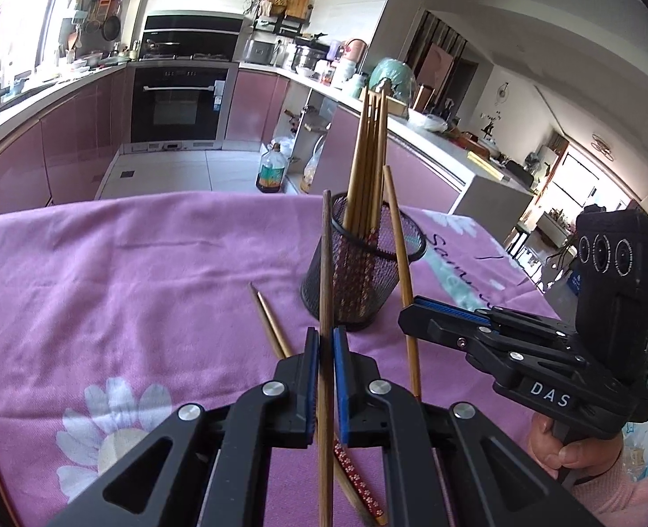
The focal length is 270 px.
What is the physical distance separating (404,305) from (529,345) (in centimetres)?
7.5

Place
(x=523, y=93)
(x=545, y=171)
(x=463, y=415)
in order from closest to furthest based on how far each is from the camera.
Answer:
(x=463, y=415), (x=523, y=93), (x=545, y=171)

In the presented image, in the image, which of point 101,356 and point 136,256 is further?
point 136,256

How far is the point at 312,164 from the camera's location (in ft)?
5.193

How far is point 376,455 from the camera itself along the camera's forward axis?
6.35 inches

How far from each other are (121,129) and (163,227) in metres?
2.070

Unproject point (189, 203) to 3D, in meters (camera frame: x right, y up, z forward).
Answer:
(-0.156, 0.070, 0.284)

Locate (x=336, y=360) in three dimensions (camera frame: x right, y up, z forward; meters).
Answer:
(0.005, -0.035, 0.095)

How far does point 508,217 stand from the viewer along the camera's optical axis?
90.1 cm

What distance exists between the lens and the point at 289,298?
0.818 feet

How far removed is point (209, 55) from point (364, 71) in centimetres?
128.2

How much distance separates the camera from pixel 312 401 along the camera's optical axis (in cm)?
7.7

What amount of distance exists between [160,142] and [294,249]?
84.22 inches

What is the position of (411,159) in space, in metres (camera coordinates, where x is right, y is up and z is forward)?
(0.292, 0.348, 0.833)

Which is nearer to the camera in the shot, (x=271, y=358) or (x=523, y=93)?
(x=271, y=358)

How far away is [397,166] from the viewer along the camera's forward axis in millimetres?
893

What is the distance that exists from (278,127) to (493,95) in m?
3.842

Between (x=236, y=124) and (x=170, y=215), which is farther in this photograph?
(x=236, y=124)

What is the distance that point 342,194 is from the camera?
0.227 meters

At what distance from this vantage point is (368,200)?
229 mm

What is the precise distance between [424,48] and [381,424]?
149.51 inches

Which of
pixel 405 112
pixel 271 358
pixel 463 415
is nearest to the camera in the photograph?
pixel 463 415

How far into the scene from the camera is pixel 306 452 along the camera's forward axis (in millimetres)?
152
